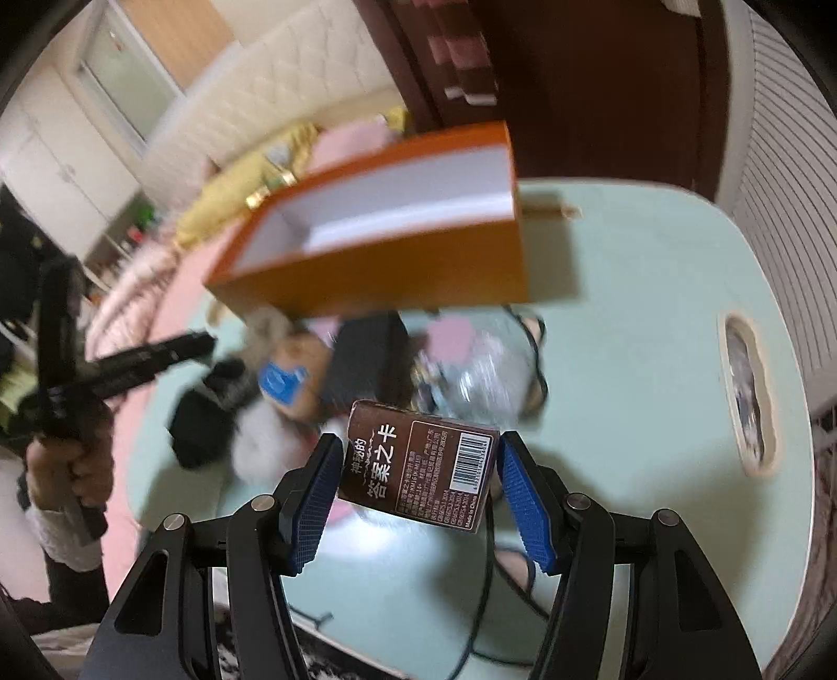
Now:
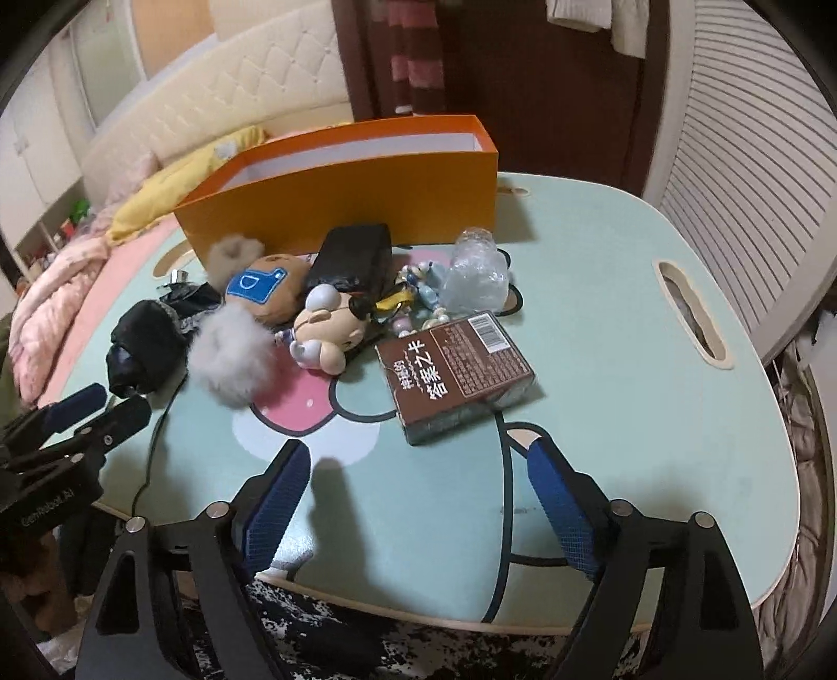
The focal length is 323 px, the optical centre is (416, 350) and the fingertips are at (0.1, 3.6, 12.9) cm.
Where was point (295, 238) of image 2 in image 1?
[326, 299]
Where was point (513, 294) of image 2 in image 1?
[538, 385]
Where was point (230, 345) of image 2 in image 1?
[262, 453]
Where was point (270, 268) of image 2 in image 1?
[291, 367]
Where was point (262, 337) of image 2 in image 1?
[287, 445]
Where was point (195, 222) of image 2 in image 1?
[225, 294]
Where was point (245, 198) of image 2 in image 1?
[264, 278]
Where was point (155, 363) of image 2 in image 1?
[205, 439]
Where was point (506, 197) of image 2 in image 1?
[554, 226]
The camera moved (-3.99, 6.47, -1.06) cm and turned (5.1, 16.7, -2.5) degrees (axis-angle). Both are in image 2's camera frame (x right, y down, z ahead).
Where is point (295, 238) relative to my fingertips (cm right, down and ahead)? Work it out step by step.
Match in image 1: (326, 299)
Lens distortion: too large to triangulate
Depth by eye ≈ 21.0 cm
Right of the camera ≈ -8.7 cm
Down from the camera ≈ -8.1 cm
Offset = (right, down, depth) − fingertips = (-8.7, -8.1, 21.0) − (0.1, 3.6, 12.9) = (-8.8, -11.7, 8.1) cm
Between the fingers? no
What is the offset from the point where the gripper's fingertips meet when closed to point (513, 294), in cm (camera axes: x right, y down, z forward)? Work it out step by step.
Match in image 1: (538, 385)
Lens distortion: small
Without the rotation = (538, 385) rotated by (-5.1, -16.7, 2.5) degrees = (437, 415)
Shift in y = 415 − 294 = 121 px
Pixels from centre = 415 − 350 = 65 px
Depth = (focal length × move down − pixels from centre × move ahead) ÷ shift = (323 × 6.47 − 65 × (-1.06)) ÷ 121 = (2089.81 − (-68.9)) ÷ 121 = 2158.71 ÷ 121 = 17.8 cm
Right of the camera ≈ 5.6 cm
Down from the camera ≈ -3.3 cm
Offset = (right, down, depth) − fingertips = (5.6, -3.3, 17.8) − (0.1, 3.6, 12.9) = (5.5, -6.9, 4.9) cm
Between the fingers? no
